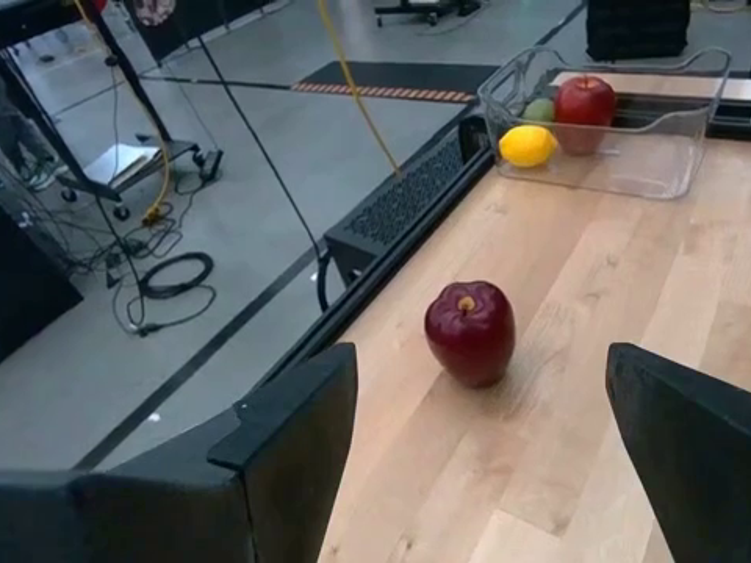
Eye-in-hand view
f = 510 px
In a depth image where larger numbers mean farther from the camera, which would have the larger value, the lemon or the red apple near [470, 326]? the lemon
Which way, left or right, should you tell someone standing in front of the camera and facing it to turn so the lemon is straight ahead? left
In a depth map coloured red for near and blue for far, would the red apple be redder than the lemon? yes
Dragging the lemon to the left in the image: toward the centre or away from the centre? toward the centre
